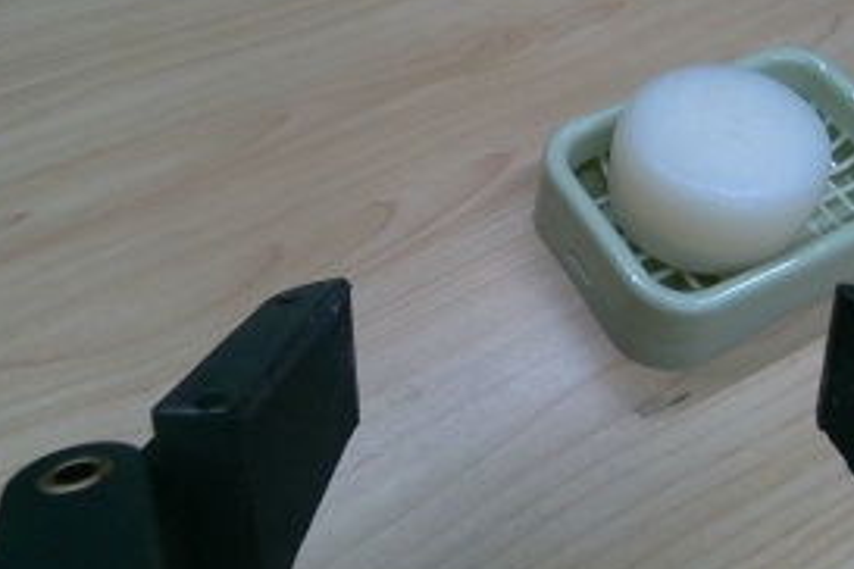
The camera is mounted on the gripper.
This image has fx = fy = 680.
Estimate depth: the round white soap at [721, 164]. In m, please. The distance from the camera to the round white soap at [721, 164] is 0.195 m.
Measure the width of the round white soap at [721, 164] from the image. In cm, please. Side to side, the width of the round white soap at [721, 164] is about 6.2 cm.
